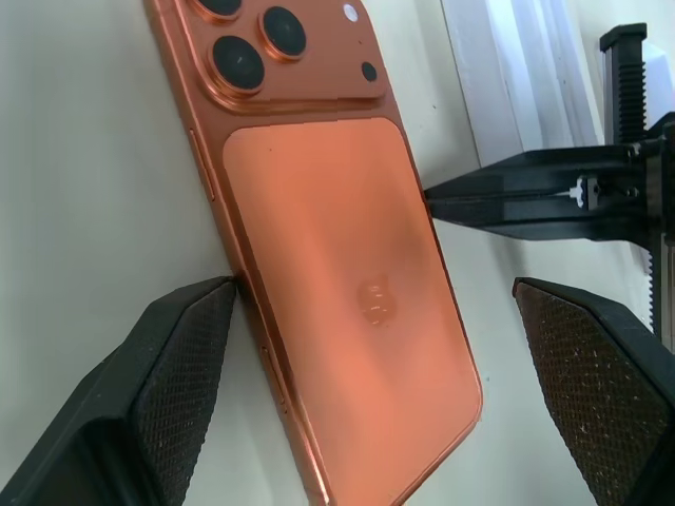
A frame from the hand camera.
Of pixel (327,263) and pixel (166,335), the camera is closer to pixel (166,335).
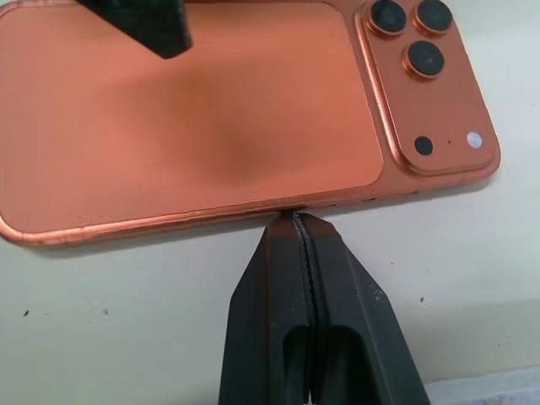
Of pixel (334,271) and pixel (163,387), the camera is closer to pixel (334,271).
